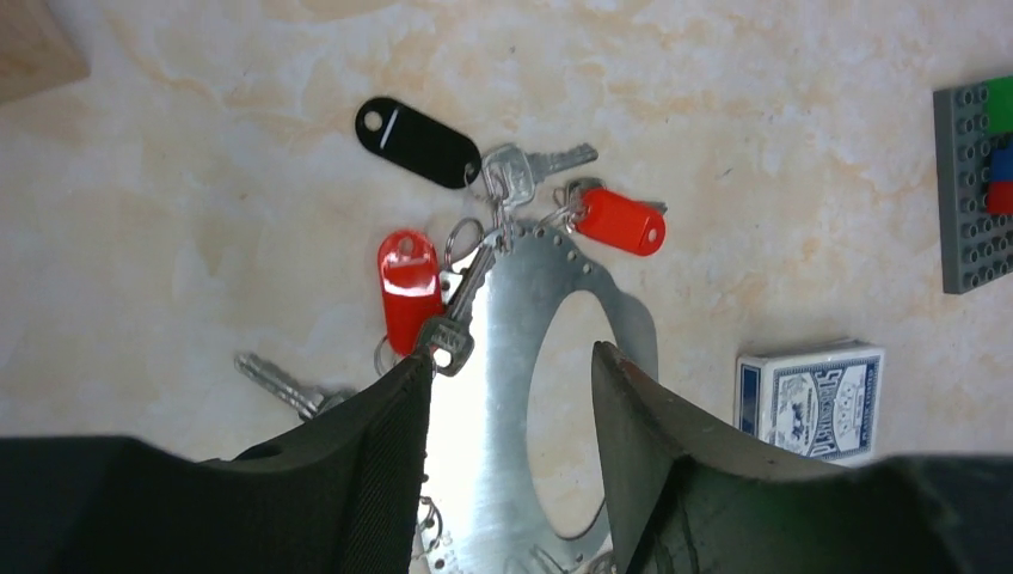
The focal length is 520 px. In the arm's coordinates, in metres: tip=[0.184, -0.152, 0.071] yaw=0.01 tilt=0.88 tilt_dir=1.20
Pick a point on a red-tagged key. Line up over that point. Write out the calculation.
Red-tagged key: pixel (406, 257)
Spot straight below the gripper: (456, 327)
Offset right in the picture ≈ -0.020 m
Offset up in the picture ≈ 0.027 m
Picture right, in the arm's axes = (cos(yaw), sin(yaw)) = (cos(0.01), sin(0.01)) = (1.000, 0.010)
Picture up, in the arm's axes = (-sin(yaw), cos(yaw)) = (-0.010, 1.000)
Move = offset right × picture right + offset up × picture up = -0.020 × (1.000, 0.010) + 0.027 × (-0.010, 1.000) = (-0.020, 0.027) m
Target = tip + move = (0.184, -0.152) + (-0.020, 0.027) = (0.164, -0.125) m
Length of the move = √((-0.020)² + 0.027²) = 0.034 m
Lined up to begin with (within 0.02 m)? 0.034 ≥ 0.02, so no
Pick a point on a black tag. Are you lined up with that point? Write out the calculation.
Black tag: pixel (399, 132)
Spot straight below the gripper: (456, 327)
Offset right in the picture ≈ -0.021 m
Offset up in the picture ≈ 0.072 m
Picture right, in the arm's axes = (cos(yaw), sin(yaw)) = (cos(0.01), sin(0.01)) = (1.000, 0.010)
Picture up, in the arm's axes = (-sin(yaw), cos(yaw)) = (-0.010, 1.000)
Move = offset right × picture right + offset up × picture up = -0.021 × (1.000, 0.010) + 0.072 × (-0.010, 1.000) = (-0.022, 0.072) m
Target = tip + move = (0.184, -0.152) + (-0.022, 0.072) = (0.162, -0.080) m
Length of the move = √((-0.022)² + 0.072²) = 0.075 m
Lined up (within 0.02 m)? 0.075 ≥ 0.02, so no
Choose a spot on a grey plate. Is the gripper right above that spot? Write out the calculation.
Grey plate: pixel (497, 538)
Spot straight below the gripper: (456, 327)
Offset right in the picture ≈ 0.020 m
Offset up in the picture ≈ -0.093 m
Picture right, in the arm's axes = (cos(yaw), sin(yaw)) = (cos(0.01), sin(0.01)) = (1.000, 0.010)
Picture up, in the arm's axes = (-sin(yaw), cos(yaw)) = (-0.010, 1.000)
Move = offset right × picture right + offset up × picture up = 0.020 × (1.000, 0.010) + (-0.093) × (-0.010, 1.000) = (0.021, -0.093) m
Target = tip + move = (0.184, -0.152) + (0.021, -0.093) = (0.205, -0.245) m
Length of the move = √(0.021² + (-0.093)²) = 0.095 m
Lined up (within 0.02 m)? 0.095 ≥ 0.02, so no
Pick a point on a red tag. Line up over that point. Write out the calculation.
Red tag: pixel (624, 224)
Spot straight below the gripper: (456, 327)
Offset right in the picture ≈ 0.075 m
Offset up in the picture ≈ 0.041 m
Picture right, in the arm's axes = (cos(yaw), sin(yaw)) = (cos(0.01), sin(0.01)) = (1.000, 0.010)
Picture up, in the arm's axes = (-sin(yaw), cos(yaw)) = (-0.010, 1.000)
Move = offset right × picture right + offset up × picture up = 0.075 × (1.000, 0.010) + 0.041 × (-0.010, 1.000) = (0.075, 0.042) m
Target = tip + move = (0.184, -0.152) + (0.075, 0.042) = (0.259, -0.110) m
Length of the move = √(0.075² + 0.042²) = 0.086 m
Lined up to begin with (within 0.02 m)? 0.086 ≥ 0.02, so no
